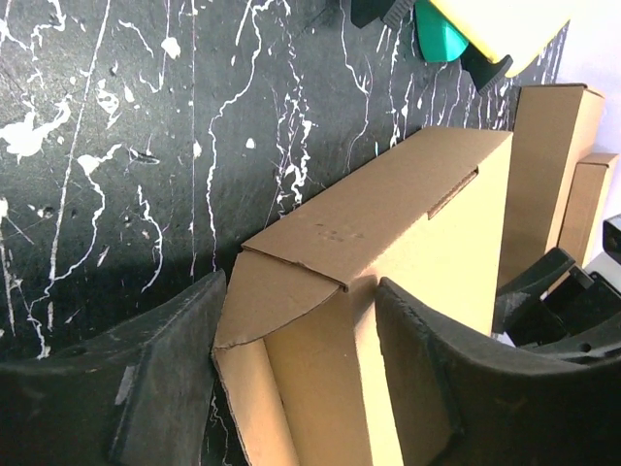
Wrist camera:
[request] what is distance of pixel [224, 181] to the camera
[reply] About 16.1 centimetres.
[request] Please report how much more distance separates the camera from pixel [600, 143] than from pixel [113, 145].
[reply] About 43.1 centimetres.
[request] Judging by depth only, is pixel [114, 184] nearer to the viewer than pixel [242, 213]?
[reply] Yes.
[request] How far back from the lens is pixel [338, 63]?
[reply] About 19.6 centimetres.
